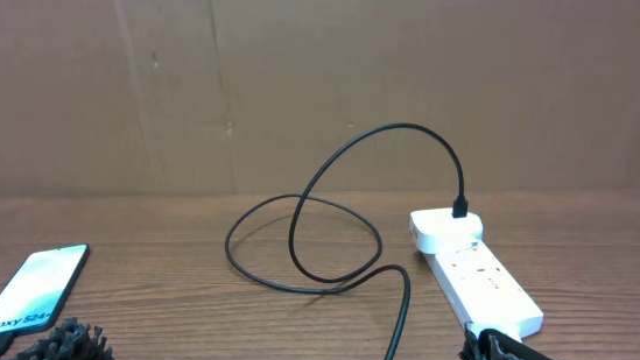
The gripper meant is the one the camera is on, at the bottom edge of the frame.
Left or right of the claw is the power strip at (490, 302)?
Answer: right
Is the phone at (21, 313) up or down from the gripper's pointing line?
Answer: down
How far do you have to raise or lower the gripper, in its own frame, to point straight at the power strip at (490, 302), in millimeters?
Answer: down by 139
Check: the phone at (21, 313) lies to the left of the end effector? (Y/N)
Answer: Y
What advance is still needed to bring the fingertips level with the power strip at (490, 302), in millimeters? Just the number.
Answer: 193
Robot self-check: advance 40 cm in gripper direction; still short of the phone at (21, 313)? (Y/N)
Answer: N
